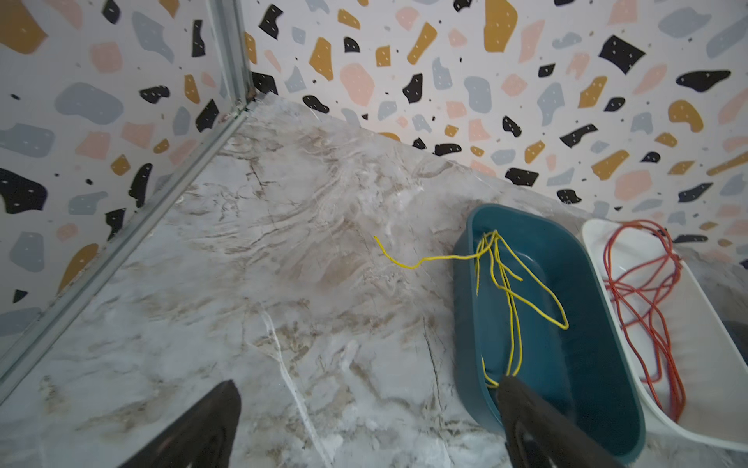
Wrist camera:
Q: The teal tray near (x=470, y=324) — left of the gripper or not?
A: No.
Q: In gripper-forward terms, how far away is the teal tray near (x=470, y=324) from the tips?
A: Approx. 133 millimeters.
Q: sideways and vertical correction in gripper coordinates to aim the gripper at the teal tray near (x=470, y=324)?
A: 100 millimeters right; 88 millimeters down.
